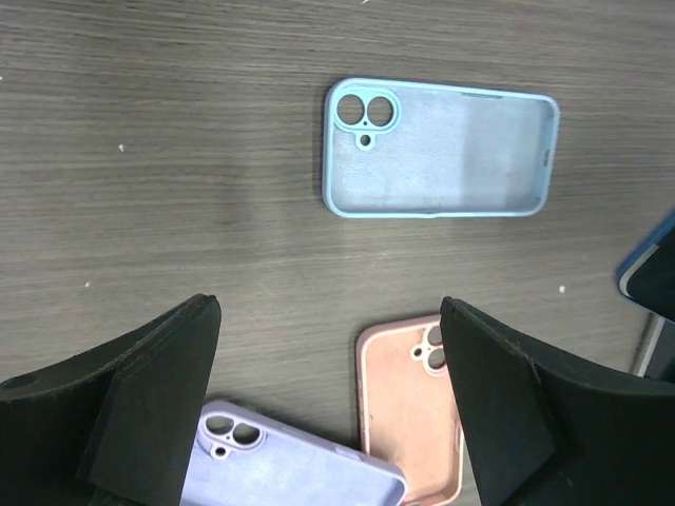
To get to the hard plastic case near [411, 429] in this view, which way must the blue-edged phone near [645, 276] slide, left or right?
left

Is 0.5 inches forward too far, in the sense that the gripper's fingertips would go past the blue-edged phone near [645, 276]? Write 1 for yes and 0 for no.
0

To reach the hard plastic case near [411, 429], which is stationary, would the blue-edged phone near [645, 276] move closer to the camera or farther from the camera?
farther

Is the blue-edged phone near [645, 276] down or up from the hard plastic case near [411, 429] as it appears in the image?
up

